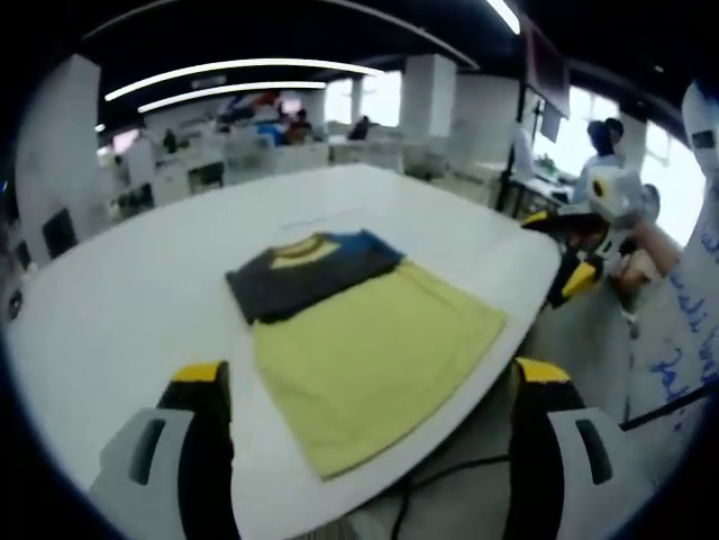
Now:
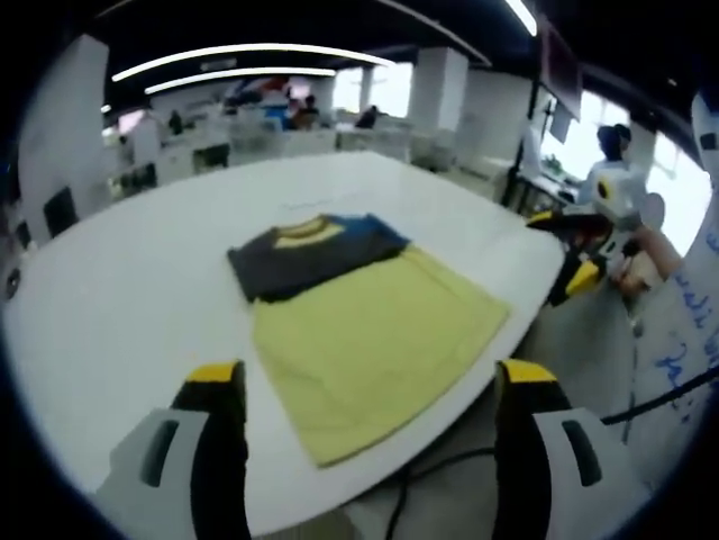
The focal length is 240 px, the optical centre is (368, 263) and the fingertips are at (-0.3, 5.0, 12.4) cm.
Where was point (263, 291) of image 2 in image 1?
[262, 313]
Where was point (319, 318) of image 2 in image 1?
[317, 338]
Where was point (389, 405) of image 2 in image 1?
[388, 419]
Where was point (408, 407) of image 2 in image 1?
[406, 420]
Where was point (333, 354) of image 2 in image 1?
[331, 372]
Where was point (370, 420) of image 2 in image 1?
[369, 433]
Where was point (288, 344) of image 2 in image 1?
[288, 364]
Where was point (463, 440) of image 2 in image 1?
[461, 451]
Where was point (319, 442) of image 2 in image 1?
[322, 456]
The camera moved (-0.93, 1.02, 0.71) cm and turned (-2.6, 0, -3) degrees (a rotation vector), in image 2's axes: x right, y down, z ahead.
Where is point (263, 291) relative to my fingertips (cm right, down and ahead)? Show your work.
Match in image 1: (262, 313)
Lens distortion: small
With the camera's turn undone = (262, 313) rotated by (2.6, 0, 3) degrees = (261, 296)
Parallax in y = 296 - 291 = 5 px, too small to triangulate
Depth: about 32.2 cm
Right of the camera: about -15.2 cm
Down from the camera: about 4.1 cm
Offset = (right, down, depth) - fingertips = (-15.2, 4.1, 32.2) - (-0.3, 5.0, 12.4) = (-14.9, -0.9, 19.8) cm
If I closed now, would that point be between the fingertips? no
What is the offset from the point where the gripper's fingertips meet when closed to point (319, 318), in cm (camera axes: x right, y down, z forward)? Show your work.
Match in image 1: (317, 338)
Lens distortion: small
With the camera's turn undone = (317, 338) rotated by (2.6, 0, 3) degrees = (314, 323)
Parallax in x = 314 - 319 = -5 px, too small to triangulate
Depth: about 31.5 cm
Right of the camera: about -6.6 cm
Down from the camera: about 7.5 cm
Offset = (right, down, depth) - fingertips = (-6.6, 7.5, 31.5) - (-0.3, 5.0, 12.4) = (-6.3, 2.5, 19.1) cm
If I closed now, would that point be between the fingertips? no
